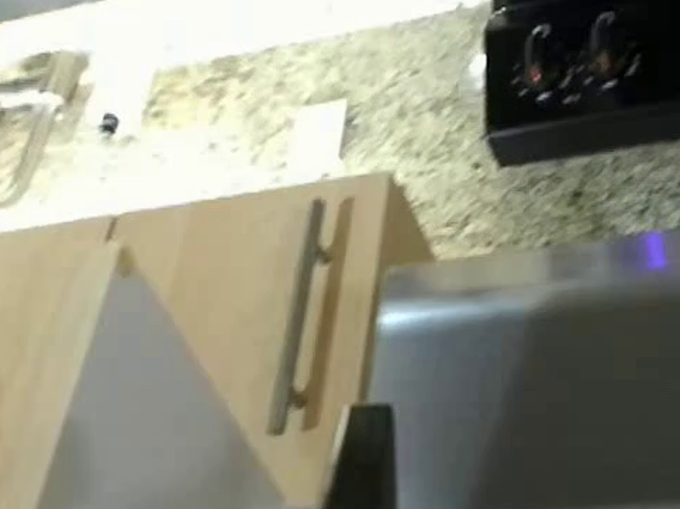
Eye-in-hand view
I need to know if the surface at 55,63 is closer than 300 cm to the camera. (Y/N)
Y
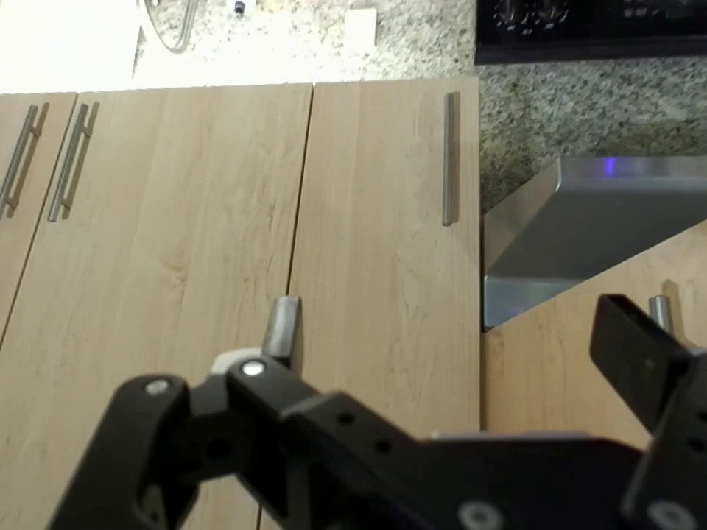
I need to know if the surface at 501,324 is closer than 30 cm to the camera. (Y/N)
N
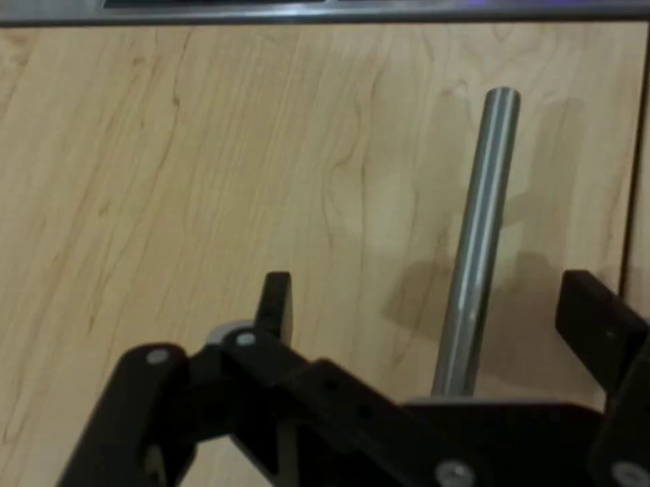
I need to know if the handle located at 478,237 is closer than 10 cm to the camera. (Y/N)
N
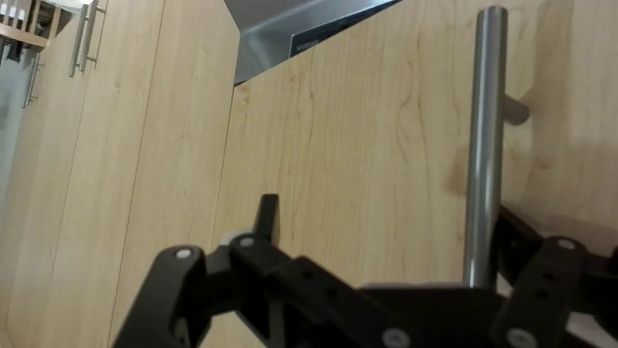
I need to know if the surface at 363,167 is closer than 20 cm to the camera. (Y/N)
N
